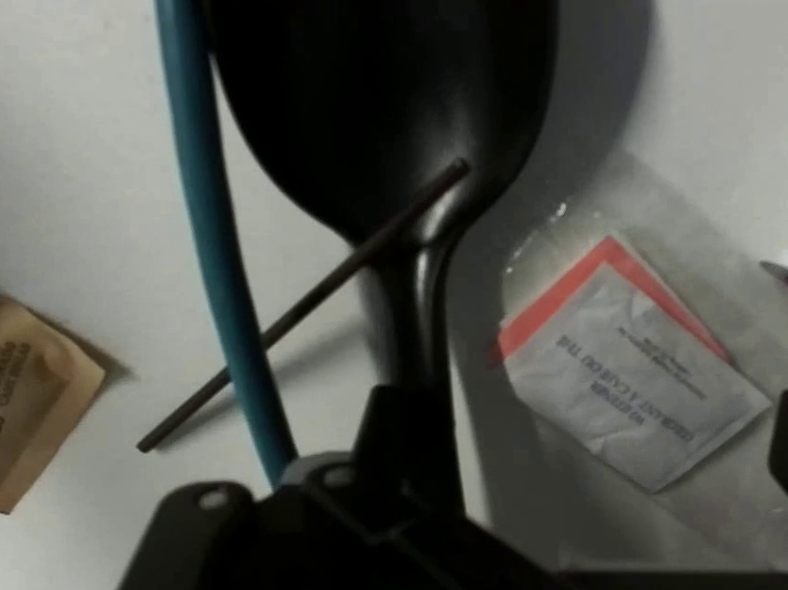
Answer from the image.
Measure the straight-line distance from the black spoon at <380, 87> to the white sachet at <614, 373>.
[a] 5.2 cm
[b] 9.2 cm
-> b
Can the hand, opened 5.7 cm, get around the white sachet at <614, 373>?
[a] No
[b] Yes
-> b
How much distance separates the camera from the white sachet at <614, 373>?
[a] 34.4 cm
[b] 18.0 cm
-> b
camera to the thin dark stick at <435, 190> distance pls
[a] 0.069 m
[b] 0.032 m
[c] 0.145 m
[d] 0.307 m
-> c
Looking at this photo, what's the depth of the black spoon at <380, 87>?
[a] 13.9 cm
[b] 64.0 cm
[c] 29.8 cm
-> a
